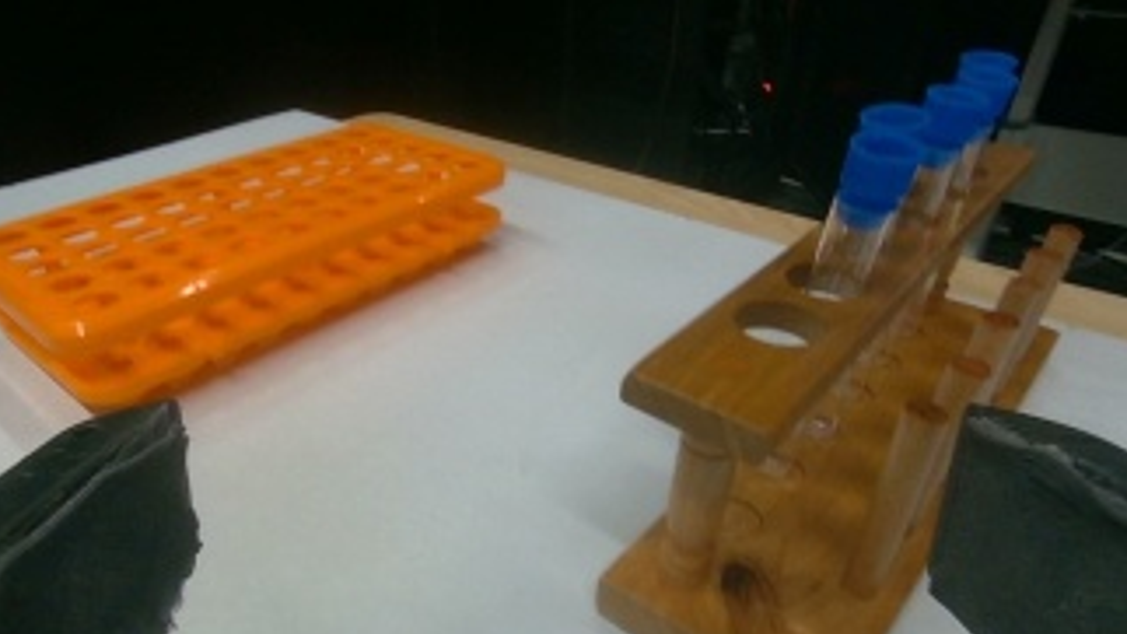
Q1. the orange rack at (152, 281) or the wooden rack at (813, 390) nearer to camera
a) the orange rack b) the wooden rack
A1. b

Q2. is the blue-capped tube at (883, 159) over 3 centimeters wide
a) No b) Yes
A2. a

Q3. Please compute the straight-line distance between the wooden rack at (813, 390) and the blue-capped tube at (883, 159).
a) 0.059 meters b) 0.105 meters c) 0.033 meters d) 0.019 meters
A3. a

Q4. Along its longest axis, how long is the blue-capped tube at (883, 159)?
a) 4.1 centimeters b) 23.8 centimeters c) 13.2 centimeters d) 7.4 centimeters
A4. a

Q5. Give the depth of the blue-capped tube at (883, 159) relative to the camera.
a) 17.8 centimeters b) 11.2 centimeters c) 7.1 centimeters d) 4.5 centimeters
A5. a

